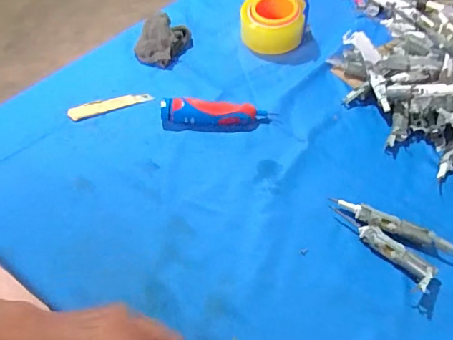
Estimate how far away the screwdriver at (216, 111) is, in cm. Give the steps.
Opposite edges: (160, 109), (271, 120)
True span parallel to the image plane: about 15.1 cm
Span in pixels = sqrt((271 - 160)^2 + (120 - 109)^2) = 112 px
Focal length: about 440 px
Depth = focal length * true span / span in pixels = 440 * 15.1 / 112 = 59.3 cm
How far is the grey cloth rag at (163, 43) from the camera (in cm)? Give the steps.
Opposite edges: (168, 15), (138, 61)
True span parallel to the image plane: about 8.6 cm
Span in pixels = sqrt((168 - 138)^2 + (61 - 15)^2) = 55 px
Depth = focal length * true span / span in pixels = 440 * 8.6 / 55 = 68.8 cm
